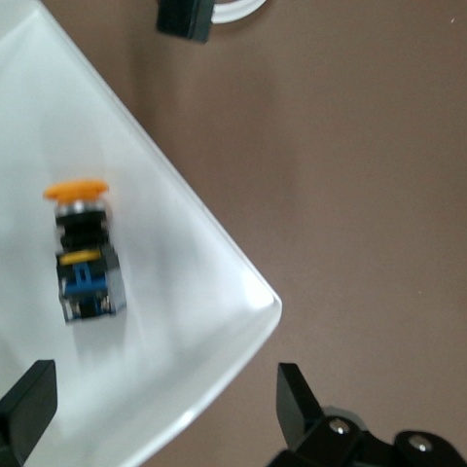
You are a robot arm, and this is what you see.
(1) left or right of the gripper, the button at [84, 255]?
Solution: left
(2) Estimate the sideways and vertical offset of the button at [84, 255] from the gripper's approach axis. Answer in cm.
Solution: left by 5.0 cm / up by 4.3 cm
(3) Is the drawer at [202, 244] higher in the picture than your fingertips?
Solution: yes
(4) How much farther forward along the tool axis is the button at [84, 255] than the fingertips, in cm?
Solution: 5.0 cm
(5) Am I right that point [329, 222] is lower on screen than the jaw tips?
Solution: no
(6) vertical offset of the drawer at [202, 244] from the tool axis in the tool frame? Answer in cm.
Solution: up by 4.4 cm
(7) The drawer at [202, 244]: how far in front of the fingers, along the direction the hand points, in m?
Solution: 0.084 m
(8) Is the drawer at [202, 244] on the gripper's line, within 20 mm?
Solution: no
